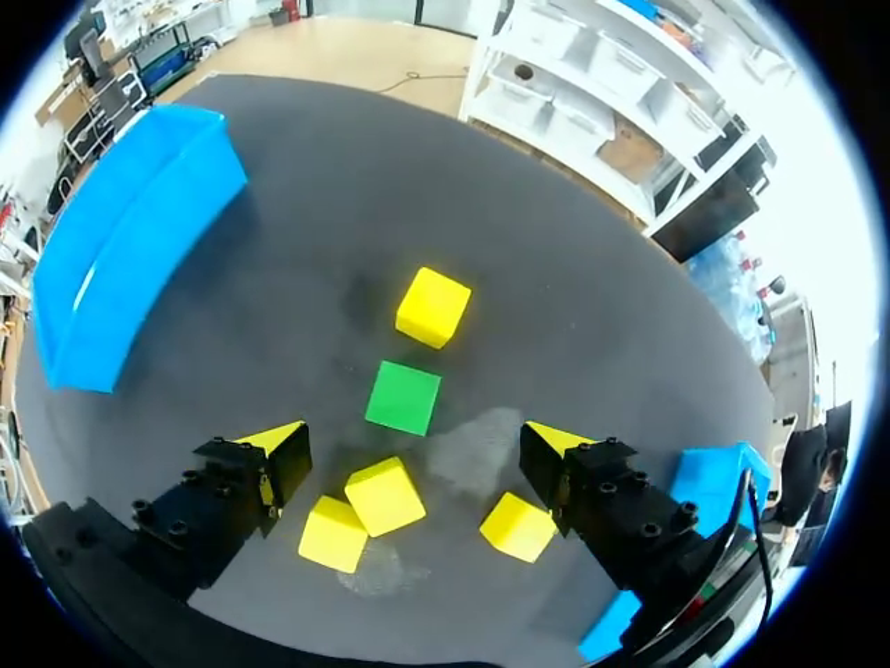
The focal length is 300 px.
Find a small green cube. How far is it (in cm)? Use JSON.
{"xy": [403, 395], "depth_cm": 13.4}
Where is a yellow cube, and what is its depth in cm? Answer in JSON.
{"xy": [381, 493], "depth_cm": 11.8}
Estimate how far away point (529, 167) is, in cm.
22.7
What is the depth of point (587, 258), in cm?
20.5
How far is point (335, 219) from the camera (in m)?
0.19
